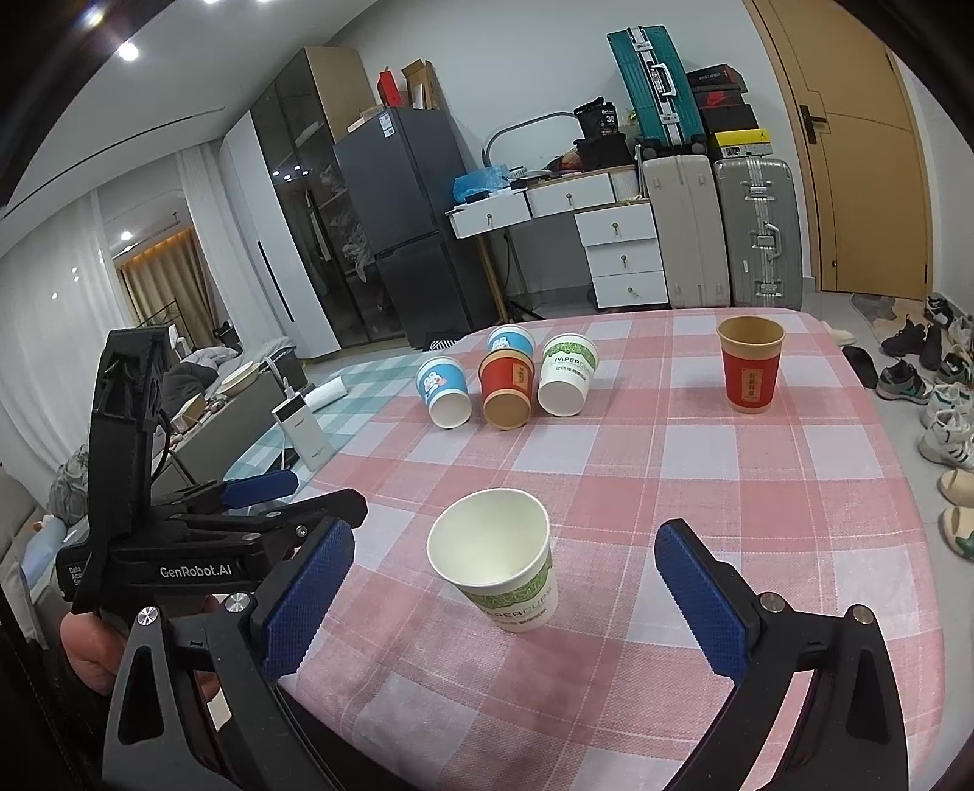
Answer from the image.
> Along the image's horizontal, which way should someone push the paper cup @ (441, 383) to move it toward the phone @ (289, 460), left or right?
left
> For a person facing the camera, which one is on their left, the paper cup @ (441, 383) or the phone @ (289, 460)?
the paper cup
